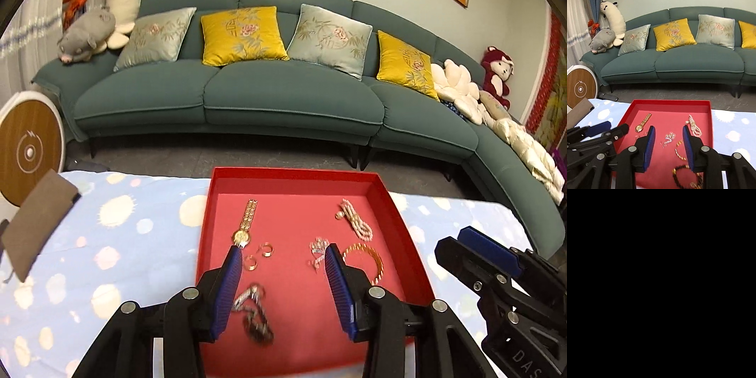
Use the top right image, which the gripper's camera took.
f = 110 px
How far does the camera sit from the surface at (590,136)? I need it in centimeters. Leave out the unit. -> 15
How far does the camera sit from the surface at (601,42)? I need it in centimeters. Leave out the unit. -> 102
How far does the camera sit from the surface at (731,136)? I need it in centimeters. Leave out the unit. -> 22
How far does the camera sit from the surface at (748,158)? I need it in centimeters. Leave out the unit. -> 16
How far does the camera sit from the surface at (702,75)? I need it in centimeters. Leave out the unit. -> 74
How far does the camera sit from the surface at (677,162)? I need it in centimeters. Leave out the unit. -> 21
